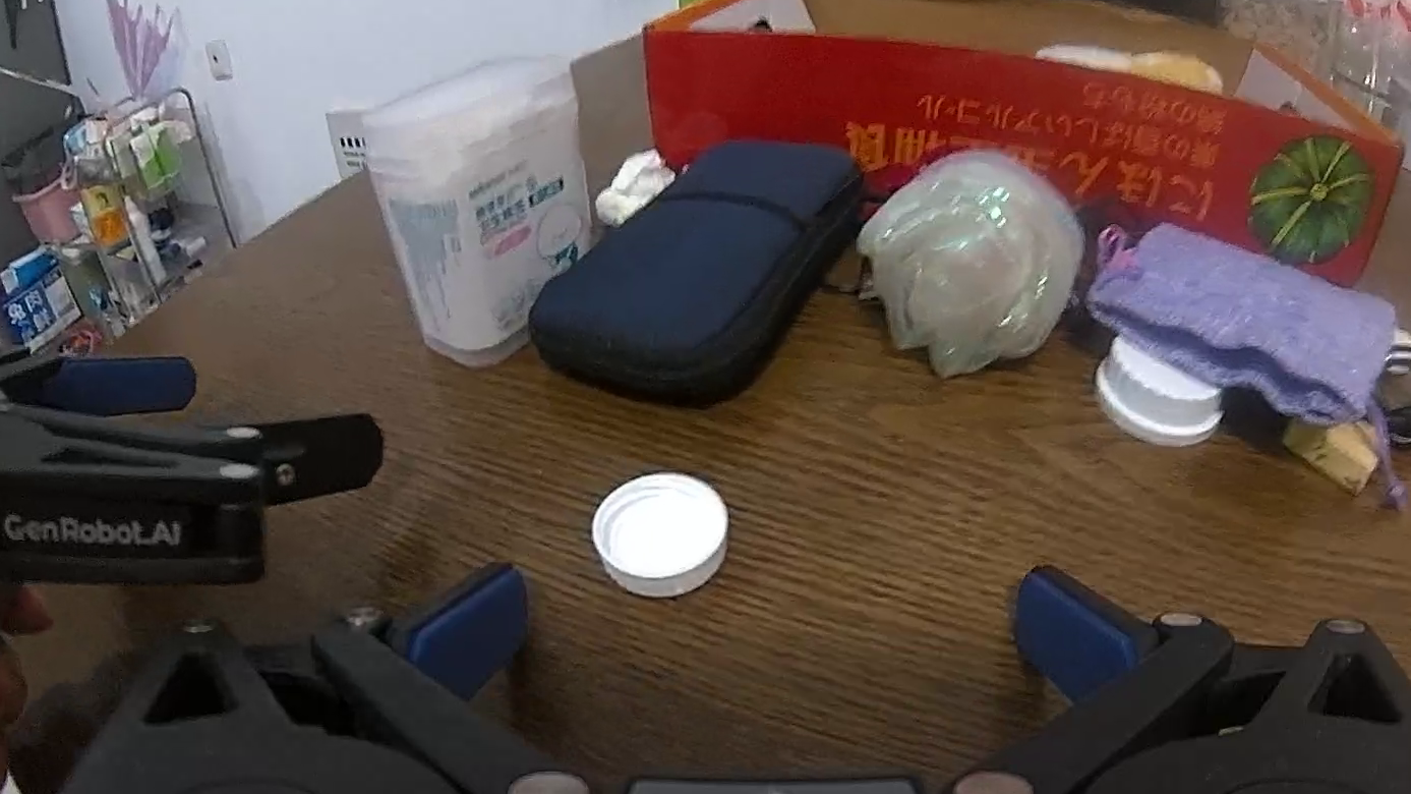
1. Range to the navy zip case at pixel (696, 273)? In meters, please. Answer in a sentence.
The navy zip case at pixel (696, 273) is at a depth of 0.218 meters.
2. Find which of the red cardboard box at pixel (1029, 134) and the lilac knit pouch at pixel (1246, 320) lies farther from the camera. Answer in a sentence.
Depth comparison of the red cardboard box at pixel (1029, 134) and the lilac knit pouch at pixel (1246, 320): the farther is the red cardboard box.
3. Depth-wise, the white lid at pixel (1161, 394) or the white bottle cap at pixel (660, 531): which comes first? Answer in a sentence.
Checking the white lid at pixel (1161, 394) against the white bottle cap at pixel (660, 531), the one with less depth is the white bottle cap.
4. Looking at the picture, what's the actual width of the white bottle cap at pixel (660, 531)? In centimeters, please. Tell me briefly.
The white bottle cap at pixel (660, 531) measures 3.1 centimeters across.
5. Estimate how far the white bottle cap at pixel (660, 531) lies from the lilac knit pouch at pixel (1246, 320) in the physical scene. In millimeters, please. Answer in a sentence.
The vector from the lilac knit pouch at pixel (1246, 320) to the white bottle cap at pixel (660, 531) has a length of 173 millimeters.
